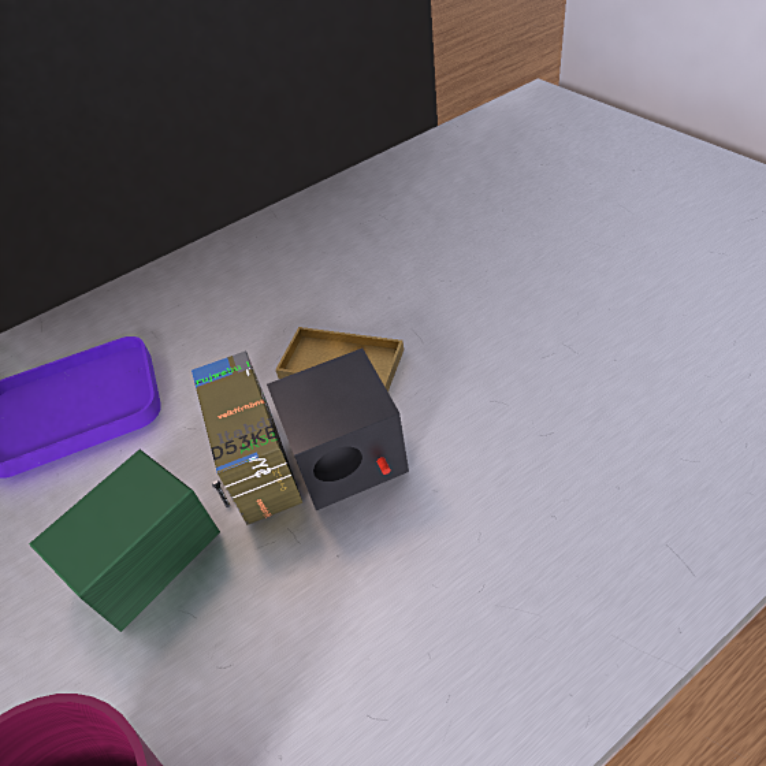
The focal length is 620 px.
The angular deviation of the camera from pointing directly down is 42°.
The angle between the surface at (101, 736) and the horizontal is 81°.
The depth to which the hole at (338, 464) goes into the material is 7 mm.
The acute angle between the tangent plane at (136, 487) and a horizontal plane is 0°.
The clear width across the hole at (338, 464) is 29 mm.
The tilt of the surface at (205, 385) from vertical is 90°.
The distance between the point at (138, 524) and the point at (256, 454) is 69 mm.
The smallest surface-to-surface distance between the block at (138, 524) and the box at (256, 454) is 16 mm.
